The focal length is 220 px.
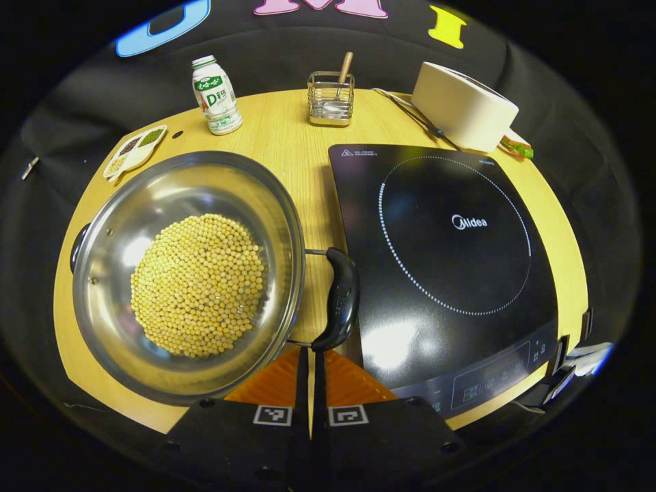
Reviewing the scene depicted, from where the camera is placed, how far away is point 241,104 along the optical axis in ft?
1.288

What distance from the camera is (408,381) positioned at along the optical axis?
128 mm

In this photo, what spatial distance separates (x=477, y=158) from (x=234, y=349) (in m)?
0.389

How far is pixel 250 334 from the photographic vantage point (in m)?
0.178

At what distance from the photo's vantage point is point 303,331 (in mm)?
191

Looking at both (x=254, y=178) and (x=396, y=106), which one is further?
(x=396, y=106)

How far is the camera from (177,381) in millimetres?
120

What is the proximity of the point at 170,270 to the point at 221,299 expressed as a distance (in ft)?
0.253

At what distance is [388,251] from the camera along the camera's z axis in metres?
0.173

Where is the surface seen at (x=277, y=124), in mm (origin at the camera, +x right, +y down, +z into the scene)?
(-90, -261, 343)

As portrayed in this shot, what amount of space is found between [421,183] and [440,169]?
42mm

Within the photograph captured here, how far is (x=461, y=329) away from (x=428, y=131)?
0.375 m

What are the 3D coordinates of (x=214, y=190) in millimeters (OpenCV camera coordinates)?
(-128, -72, 218)

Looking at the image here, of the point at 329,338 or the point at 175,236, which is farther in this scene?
the point at 175,236

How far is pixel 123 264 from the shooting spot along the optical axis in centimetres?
18.3

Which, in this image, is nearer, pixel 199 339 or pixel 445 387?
pixel 445 387

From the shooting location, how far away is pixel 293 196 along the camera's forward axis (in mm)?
263
